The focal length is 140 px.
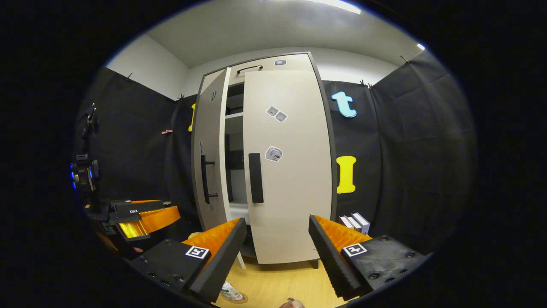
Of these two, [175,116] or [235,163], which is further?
[175,116]

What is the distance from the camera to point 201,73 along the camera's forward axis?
1648 mm

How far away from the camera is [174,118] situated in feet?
3.426

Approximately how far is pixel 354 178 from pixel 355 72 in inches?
50.90

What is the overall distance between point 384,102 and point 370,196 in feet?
3.058

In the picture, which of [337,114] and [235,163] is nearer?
[235,163]

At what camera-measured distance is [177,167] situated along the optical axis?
1.003m

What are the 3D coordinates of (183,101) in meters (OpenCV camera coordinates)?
(-0.947, -0.664, 1.081)

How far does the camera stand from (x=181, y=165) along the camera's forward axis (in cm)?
100.1

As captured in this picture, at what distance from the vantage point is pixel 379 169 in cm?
92.3

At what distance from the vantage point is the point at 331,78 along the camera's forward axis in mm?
1083

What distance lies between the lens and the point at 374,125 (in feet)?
3.088

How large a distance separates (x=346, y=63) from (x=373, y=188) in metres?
1.579

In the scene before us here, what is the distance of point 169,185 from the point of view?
36.46 inches

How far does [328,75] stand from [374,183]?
1.258 metres

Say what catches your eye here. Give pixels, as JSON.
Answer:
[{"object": "bottle", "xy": [231, 292]}]

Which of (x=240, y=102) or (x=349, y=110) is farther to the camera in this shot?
(x=349, y=110)

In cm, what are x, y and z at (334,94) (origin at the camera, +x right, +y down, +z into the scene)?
(54.5, -64.3, 102.5)
